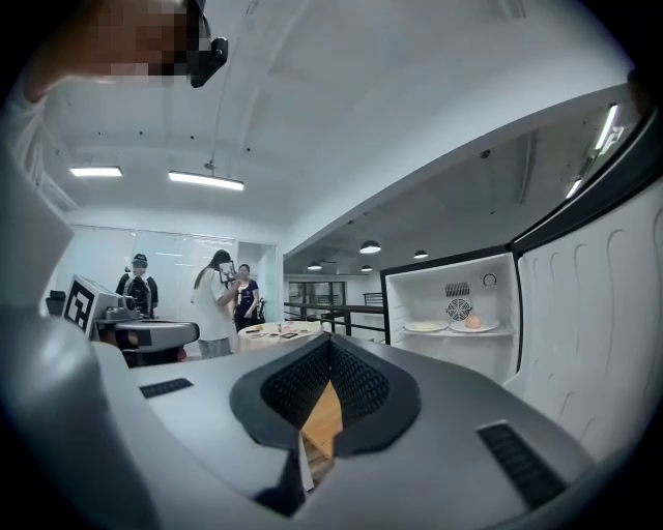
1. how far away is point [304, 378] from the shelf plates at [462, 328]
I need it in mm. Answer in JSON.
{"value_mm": 496}
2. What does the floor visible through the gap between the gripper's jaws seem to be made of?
Wood or wood-look material
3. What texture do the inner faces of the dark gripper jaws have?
They are covered in a fine grid of small raised or dimpled shapes.
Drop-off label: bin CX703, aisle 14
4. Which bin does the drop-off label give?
The label gives bin CX703.
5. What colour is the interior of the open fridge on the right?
White
